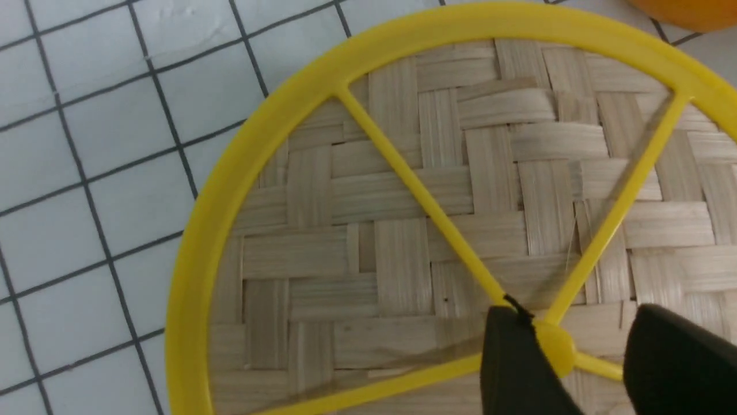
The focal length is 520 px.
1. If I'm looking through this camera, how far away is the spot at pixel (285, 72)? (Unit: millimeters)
257 mm
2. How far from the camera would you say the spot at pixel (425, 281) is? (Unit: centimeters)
16.0 cm
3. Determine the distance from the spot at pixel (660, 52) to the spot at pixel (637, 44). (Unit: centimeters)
0.8 cm
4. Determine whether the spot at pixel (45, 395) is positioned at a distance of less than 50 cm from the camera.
Yes
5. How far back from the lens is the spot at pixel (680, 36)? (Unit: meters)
0.254 m
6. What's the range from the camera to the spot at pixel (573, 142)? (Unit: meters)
0.169 m
